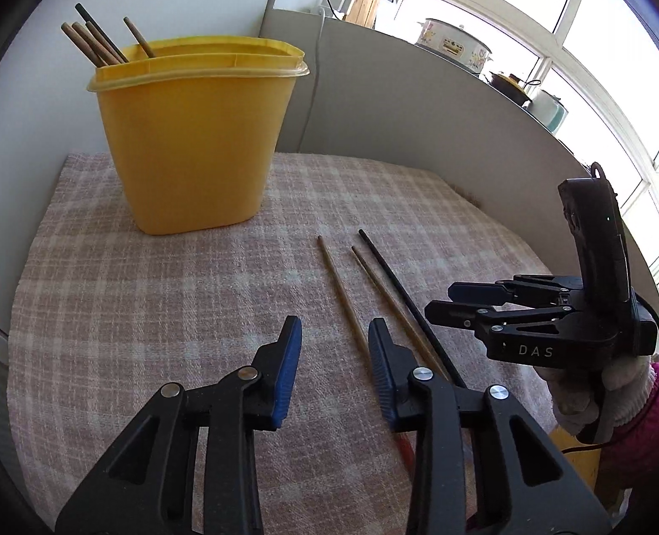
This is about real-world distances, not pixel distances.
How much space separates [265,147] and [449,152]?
1.145 feet

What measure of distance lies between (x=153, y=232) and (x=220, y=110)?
11.5 centimetres

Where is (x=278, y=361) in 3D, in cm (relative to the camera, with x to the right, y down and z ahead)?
(-1.7, 3.1, 8.1)

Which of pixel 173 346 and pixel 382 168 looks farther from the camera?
pixel 382 168

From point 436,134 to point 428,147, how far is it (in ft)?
0.095

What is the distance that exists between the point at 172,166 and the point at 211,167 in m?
0.026

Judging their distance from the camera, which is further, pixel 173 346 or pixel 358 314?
pixel 358 314

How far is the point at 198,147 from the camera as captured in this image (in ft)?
0.423

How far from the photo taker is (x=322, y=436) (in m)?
0.134

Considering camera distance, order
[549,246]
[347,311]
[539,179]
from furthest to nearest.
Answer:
[549,246] > [539,179] > [347,311]

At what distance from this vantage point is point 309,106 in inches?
16.00

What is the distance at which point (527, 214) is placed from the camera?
378 mm

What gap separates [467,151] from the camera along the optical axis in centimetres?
36.1

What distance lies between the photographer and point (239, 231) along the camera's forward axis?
205 mm

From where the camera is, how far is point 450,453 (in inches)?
1.72

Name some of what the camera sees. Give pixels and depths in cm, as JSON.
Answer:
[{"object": "yellow plastic holder", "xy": [193, 145], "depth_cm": 12.5}, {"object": "black chopstick", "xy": [404, 296], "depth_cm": 21.3}]

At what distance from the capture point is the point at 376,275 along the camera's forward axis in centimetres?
21.5

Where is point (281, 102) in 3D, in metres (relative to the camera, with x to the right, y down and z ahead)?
(-0.030, -0.100, 0.134)
